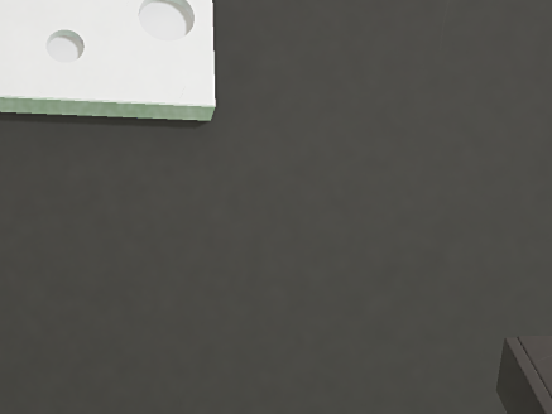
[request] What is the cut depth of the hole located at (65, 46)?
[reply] approximately 0.4cm
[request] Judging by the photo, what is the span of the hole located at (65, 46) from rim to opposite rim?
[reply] approximately 1.2cm
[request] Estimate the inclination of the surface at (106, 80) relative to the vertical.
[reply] approximately 90 degrees
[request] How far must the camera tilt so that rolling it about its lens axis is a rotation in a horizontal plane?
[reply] approximately 22 degrees
